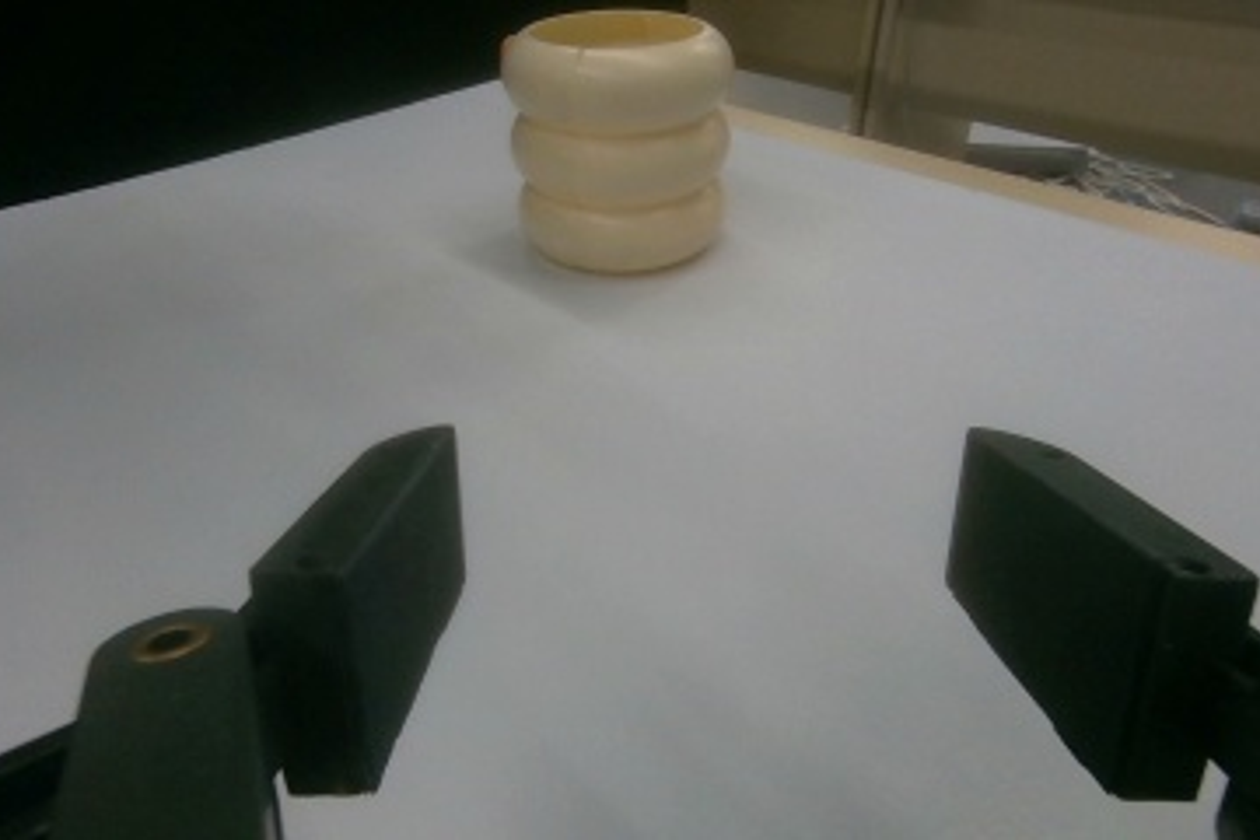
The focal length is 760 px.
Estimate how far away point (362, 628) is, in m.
0.070
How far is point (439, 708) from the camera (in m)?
0.188
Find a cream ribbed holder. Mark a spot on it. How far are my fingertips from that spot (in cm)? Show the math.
Where the fingertips would meet: pixel (696, 464), depth ≈ 11.2 cm
Cream ribbed holder: pixel (614, 75), depth ≈ 30.2 cm
Forward = object depth − fingertip depth = 30.2 − 11.2 = 19.0 cm
Right of the fingertips ≈ -1.7 cm
Down from the fingertips ≈ -14.4 cm
Straight-line distance = √(forward² + right² + down²) = √(19.0² + (-1.7)² + (-14.4)²) = 23.9 cm
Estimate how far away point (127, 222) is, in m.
0.405
